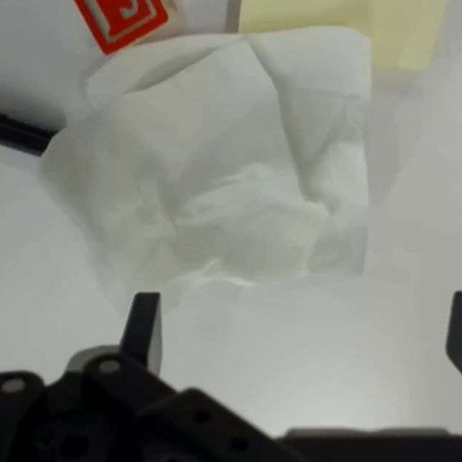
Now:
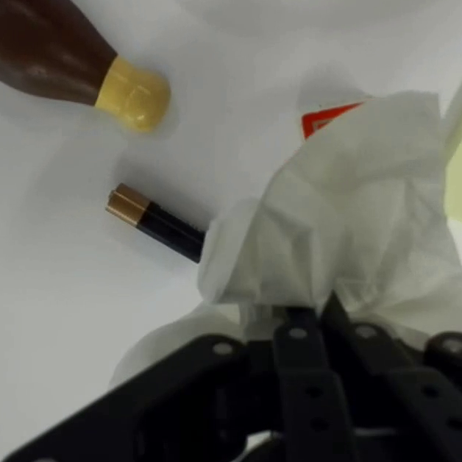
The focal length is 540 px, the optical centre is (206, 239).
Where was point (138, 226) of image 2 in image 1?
out of view
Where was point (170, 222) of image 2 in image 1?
[20, 129]
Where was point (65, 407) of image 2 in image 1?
[13, 325]
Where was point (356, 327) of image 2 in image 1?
on the gripper
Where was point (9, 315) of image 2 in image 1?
out of view
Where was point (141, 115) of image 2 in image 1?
out of view
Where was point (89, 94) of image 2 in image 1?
out of view
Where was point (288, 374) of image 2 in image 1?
on the gripper
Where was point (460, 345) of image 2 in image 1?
on the gripper
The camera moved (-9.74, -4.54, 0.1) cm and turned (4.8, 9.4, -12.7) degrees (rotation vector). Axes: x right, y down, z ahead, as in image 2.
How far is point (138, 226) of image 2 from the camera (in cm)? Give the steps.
In image 1: out of view, so can't triangulate
Depth by eye ≈ 23.3 cm
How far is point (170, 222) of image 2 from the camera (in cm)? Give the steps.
In image 1: (20, 129)
Lens distortion: small
Corrected for the turn = (20, 129) rotated by (-4.8, -9.4, 12.7) degrees = (-55, 119)
Parallax in x = -55 − 170 = -225 px
Pixels from centre = -55 − 206 = -261 px
Depth = (focal length × move right − pixels from centre × move ahead) / parallax = (540 × (-9.74) − (-261) × 0.1) / (-225) = (-5259.6 − (-26.1)) / (-225) = -5233.5 / (-225) = 23.3 cm
